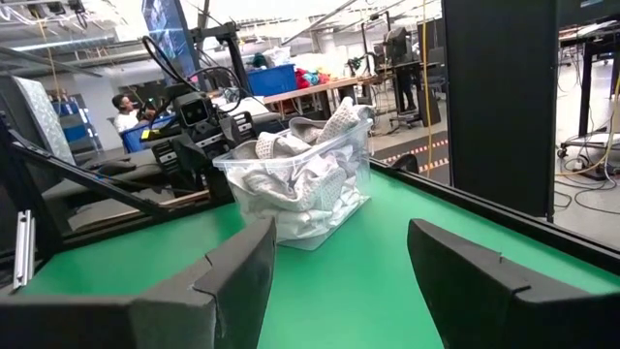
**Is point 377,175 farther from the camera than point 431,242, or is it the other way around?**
point 377,175

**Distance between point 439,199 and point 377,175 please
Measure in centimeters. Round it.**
20 cm

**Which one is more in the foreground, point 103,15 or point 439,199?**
point 439,199

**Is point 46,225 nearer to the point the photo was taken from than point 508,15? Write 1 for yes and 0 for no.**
1

